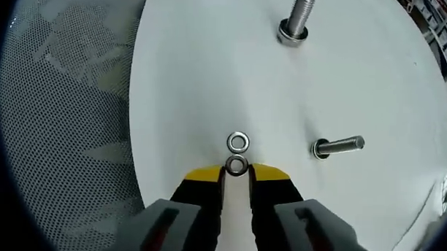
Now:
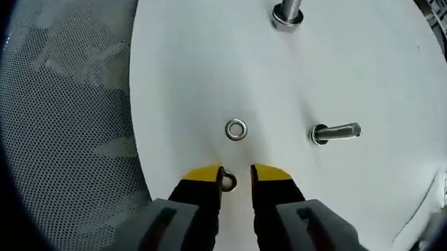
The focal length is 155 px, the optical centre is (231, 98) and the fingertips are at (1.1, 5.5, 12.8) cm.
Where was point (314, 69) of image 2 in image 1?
[317, 85]
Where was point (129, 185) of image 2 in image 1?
[120, 191]
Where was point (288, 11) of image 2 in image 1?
[295, 26]
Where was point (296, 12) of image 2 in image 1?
[302, 28]
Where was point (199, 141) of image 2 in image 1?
[198, 152]
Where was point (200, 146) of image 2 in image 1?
[199, 156]
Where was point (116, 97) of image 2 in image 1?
[112, 101]
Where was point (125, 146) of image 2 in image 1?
[119, 152]
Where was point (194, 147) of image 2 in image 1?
[193, 157]
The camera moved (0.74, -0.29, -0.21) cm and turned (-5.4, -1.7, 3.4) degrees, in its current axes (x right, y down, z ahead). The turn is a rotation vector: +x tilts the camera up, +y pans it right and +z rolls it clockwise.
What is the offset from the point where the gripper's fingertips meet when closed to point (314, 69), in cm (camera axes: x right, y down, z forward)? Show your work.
In image 1: (317, 85)
Lens distortion: too large to triangulate
Depth ≈ 14.4 cm
Right of the camera ≈ 8.7 cm
Down from the camera ≈ -3.0 cm
Offset = (right, down, depth) - fingertips = (8.7, -3.0, 14.4) - (1.1, 5.5, 12.8) = (7.6, -8.5, 1.6) cm
Is that point where the fingertips would close? no
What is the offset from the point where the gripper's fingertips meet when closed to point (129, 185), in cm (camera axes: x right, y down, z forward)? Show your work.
In image 1: (120, 191)
Lens distortion: too large to triangulate
Depth ≈ 13.6 cm
Right of the camera ≈ -12.4 cm
Down from the camera ≈ 10.7 cm
Offset = (right, down, depth) - fingertips = (-12.4, 10.7, 13.6) - (1.1, 5.5, 12.8) = (-13.5, 5.2, 0.8) cm
Is that point where the fingertips would close? no
